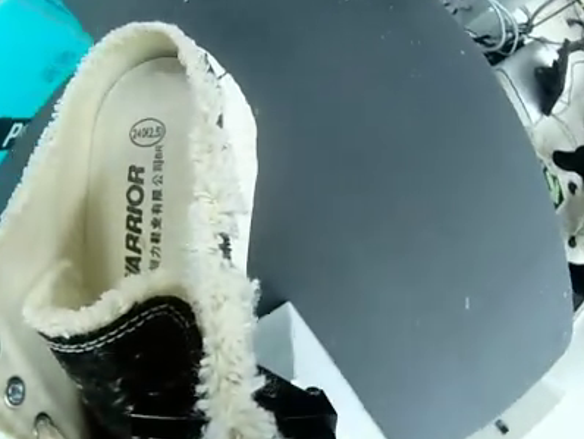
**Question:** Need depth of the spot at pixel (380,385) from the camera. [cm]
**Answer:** Maybe 33.1 centimetres.

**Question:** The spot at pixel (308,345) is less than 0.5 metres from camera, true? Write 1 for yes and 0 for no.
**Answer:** 1

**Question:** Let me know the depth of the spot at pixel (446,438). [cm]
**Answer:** Its depth is about 35.1 centimetres.

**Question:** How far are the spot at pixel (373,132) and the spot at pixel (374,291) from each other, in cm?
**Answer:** approx 16.3 centimetres

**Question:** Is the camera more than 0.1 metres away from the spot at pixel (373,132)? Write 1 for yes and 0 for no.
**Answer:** 1

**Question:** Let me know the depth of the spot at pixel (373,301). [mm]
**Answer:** The depth is 319 millimetres.

